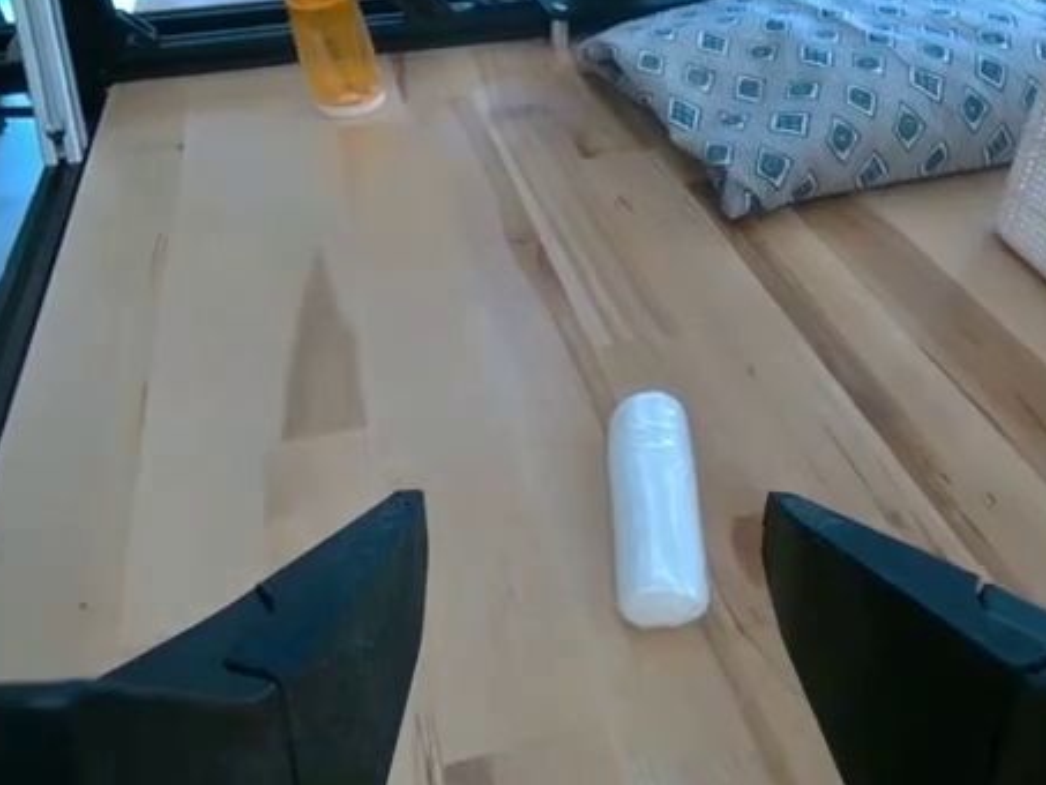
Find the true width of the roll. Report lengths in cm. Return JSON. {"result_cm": 2.8}
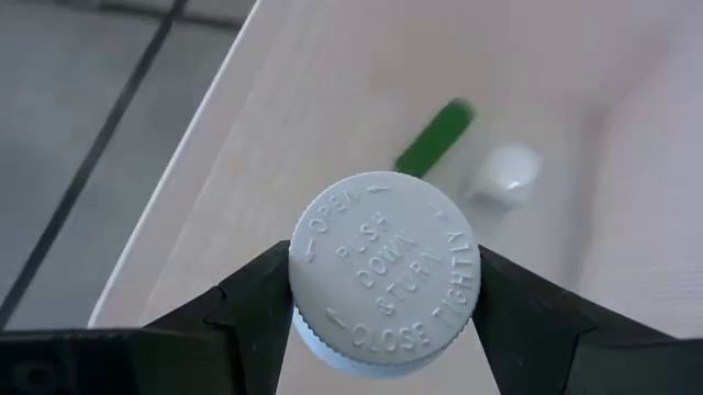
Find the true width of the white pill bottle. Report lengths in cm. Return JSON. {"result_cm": 5.1}
